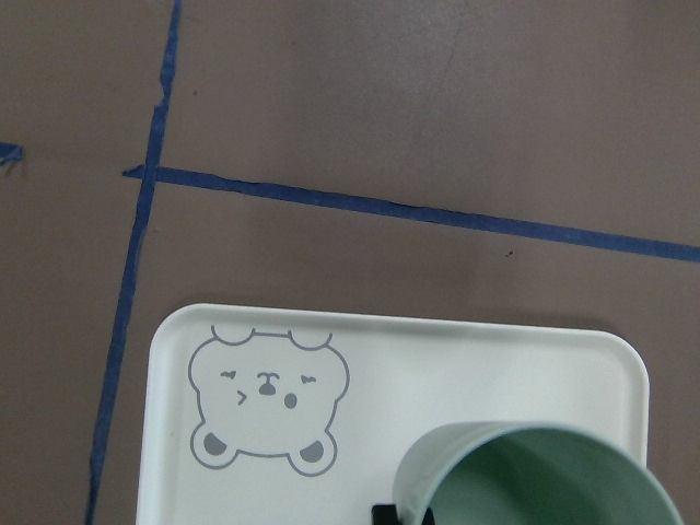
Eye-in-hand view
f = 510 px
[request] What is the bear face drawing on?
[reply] The white tray
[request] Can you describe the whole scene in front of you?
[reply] I'm looking down at a brown surface marked with strips of blue tape. A white tray with rounded corners and a grey bear face drawing sits towards the bottom of the view. A pale green, cup-like object is close to the camera at the lower right, overlapping the tray.
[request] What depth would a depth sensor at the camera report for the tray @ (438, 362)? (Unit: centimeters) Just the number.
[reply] 32.2
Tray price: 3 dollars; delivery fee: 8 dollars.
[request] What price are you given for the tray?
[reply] 3 dollars
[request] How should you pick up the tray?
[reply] Grip it by its rim and keep it level as you lift.
